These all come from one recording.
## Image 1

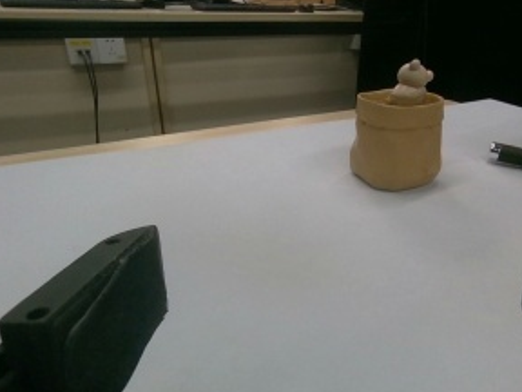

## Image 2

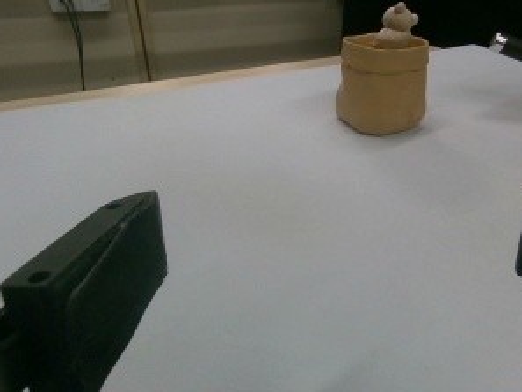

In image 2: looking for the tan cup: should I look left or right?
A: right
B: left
A: right
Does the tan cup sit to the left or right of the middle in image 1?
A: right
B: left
A: right
